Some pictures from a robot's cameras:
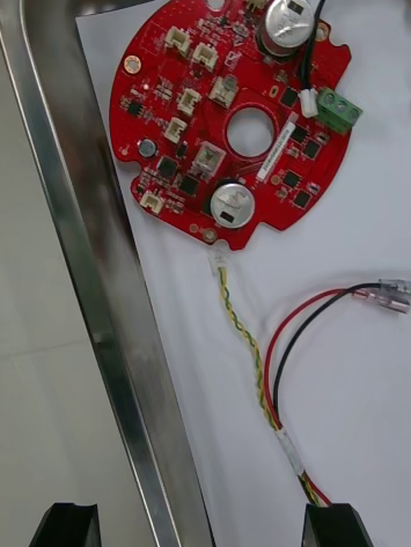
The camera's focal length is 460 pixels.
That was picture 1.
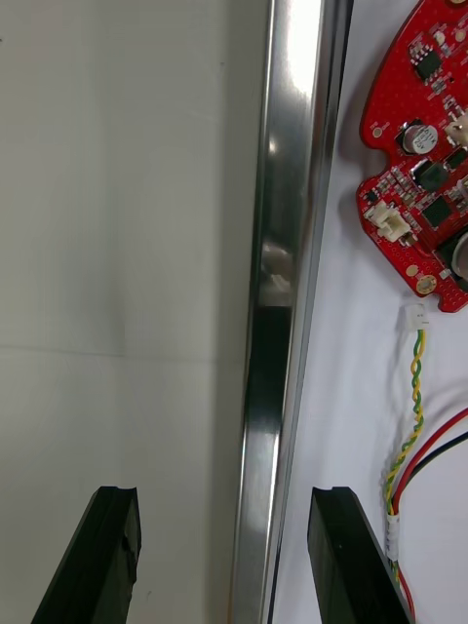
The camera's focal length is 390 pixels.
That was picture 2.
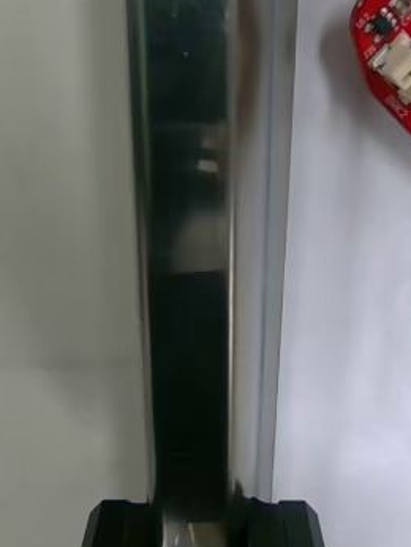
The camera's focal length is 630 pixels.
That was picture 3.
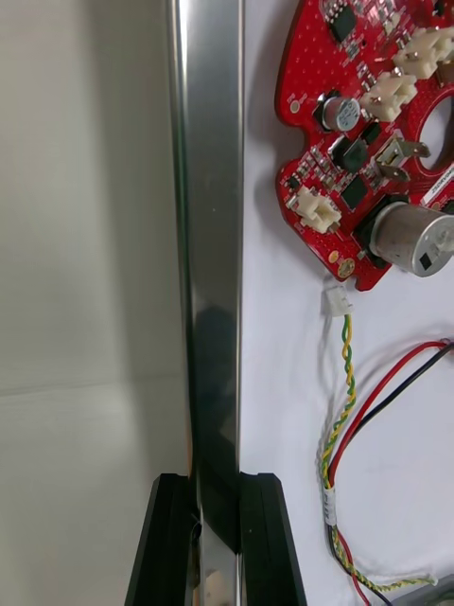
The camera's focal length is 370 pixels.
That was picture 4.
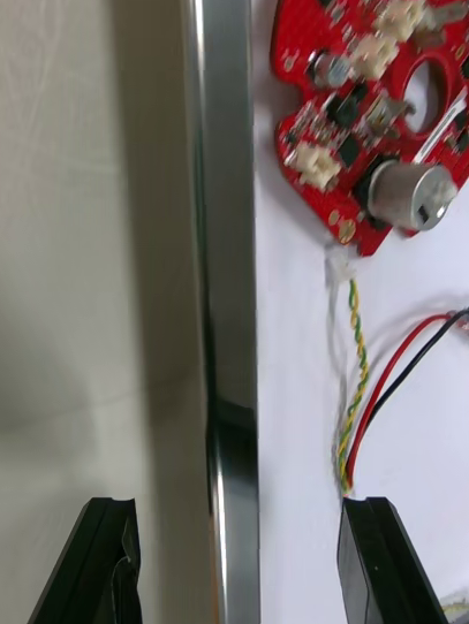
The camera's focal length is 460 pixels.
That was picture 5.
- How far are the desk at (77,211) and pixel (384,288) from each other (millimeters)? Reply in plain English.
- distance from the desk at (77,211) to pixel (384,288) is roughly 98mm
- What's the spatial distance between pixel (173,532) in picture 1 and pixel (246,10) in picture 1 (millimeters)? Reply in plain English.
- The Euclidean distance from pixel (173,532) in picture 1 to pixel (246,10) in picture 1 measures 204mm.
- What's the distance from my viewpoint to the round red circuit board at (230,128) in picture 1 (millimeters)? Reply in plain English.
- In camera coordinates, the round red circuit board at (230,128) in picture 1 has a depth of 178mm.
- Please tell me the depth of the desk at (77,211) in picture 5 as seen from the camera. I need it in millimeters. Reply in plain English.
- Relative to the camera, the desk at (77,211) in picture 5 sits at a depth of 98mm.
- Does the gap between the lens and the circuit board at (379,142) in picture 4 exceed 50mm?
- yes
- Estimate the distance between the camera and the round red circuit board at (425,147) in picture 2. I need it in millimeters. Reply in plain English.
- The round red circuit board at (425,147) in picture 2 lies at roughly 87mm from the camera.
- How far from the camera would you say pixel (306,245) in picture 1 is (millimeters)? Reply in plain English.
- The distance between the camera and pixel (306,245) in picture 1 comes out to 186mm.
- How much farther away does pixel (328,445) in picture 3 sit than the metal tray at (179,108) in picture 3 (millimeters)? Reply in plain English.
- The extra depth of pixel (328,445) in picture 3 over the metal tray at (179,108) in picture 3 is 50mm.
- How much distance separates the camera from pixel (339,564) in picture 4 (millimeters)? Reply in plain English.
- The distance from the camera to pixel (339,564) in picture 4 is 196mm.
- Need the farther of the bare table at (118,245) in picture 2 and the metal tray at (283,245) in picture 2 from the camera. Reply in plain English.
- Looking at the bare table at (118,245) in picture 2 and the metal tray at (283,245) in picture 2, the one further back is the bare table.
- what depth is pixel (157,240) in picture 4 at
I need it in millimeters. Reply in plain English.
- From where the picture was taken, pixel (157,240) in picture 4 is about 99mm away.
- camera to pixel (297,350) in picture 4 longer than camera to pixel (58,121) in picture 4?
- yes
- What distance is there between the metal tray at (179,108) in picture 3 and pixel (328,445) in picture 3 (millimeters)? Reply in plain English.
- The metal tray at (179,108) in picture 3 and pixel (328,445) in picture 3 are 74mm apart.
